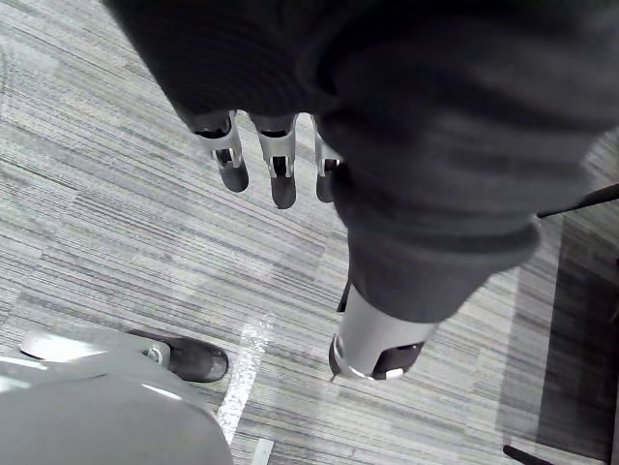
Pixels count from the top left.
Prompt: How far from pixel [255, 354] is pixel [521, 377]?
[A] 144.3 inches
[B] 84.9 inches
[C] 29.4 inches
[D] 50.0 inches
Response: C

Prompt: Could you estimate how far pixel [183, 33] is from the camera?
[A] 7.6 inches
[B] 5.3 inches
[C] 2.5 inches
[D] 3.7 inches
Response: C

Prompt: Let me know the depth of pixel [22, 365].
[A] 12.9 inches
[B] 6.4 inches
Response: B

